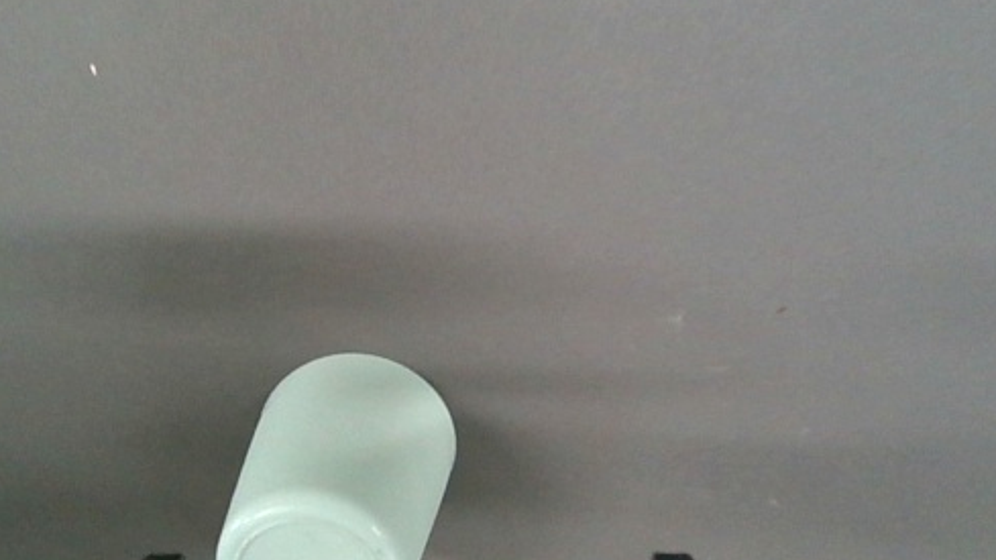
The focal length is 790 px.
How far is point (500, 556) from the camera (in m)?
0.313
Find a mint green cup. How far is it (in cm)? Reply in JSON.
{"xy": [337, 504], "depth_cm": 20.4}
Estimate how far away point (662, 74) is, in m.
0.254
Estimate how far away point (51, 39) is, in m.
0.258
